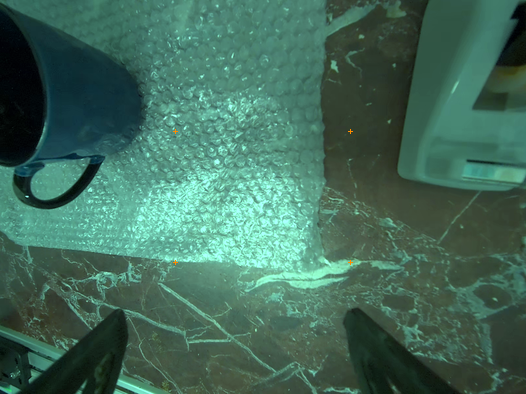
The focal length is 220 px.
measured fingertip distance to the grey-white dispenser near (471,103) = 15.4cm.
